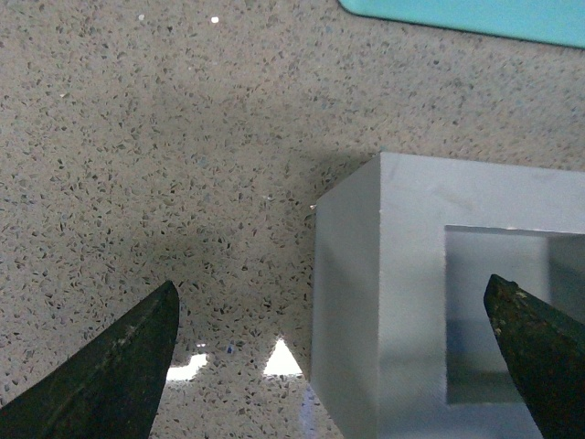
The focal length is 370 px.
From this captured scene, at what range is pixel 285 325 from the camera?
17.1cm

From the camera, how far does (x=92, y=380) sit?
0.213 feet

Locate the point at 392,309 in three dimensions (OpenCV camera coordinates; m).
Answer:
(0.027, 0.023, 0.099)

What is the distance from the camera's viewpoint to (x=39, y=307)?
15.4 centimetres

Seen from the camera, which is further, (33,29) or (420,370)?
(33,29)

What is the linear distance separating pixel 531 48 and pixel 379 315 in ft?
0.690

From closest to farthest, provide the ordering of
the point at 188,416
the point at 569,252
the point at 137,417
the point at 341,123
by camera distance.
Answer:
the point at 137,417 < the point at 569,252 < the point at 188,416 < the point at 341,123

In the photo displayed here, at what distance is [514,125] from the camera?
20.6 centimetres

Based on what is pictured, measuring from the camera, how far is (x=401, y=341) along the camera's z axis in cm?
9.8

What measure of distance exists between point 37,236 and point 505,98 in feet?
0.821

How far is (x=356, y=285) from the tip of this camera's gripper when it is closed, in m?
0.019

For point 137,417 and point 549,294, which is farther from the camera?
point 549,294

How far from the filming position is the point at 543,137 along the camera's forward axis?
209 mm

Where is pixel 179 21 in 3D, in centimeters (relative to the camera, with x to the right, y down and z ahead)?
(-5.6, -10.1, 17.9)

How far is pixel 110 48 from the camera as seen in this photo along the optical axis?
0.564 ft

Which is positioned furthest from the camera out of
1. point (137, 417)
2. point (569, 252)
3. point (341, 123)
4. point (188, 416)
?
point (341, 123)

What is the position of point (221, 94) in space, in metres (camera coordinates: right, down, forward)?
(-0.035, -0.064, 0.178)

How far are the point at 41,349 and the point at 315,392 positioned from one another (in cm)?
11.8

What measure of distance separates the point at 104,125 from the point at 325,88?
0.357 ft

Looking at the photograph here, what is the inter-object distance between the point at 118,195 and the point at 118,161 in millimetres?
16

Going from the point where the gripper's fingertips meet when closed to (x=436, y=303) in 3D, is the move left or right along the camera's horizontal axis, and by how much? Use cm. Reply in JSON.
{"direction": "right", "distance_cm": 3.0}

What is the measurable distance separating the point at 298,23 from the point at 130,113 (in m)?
0.098

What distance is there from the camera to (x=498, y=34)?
205 millimetres

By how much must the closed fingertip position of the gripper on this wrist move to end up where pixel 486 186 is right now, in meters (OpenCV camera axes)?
(0.047, -0.030, 0.006)

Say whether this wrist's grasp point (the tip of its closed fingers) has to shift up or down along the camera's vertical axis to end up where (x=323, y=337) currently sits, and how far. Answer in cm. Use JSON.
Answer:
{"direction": "down", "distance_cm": 2.9}

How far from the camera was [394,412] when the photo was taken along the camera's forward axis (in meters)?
0.096

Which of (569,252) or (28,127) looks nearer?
(569,252)
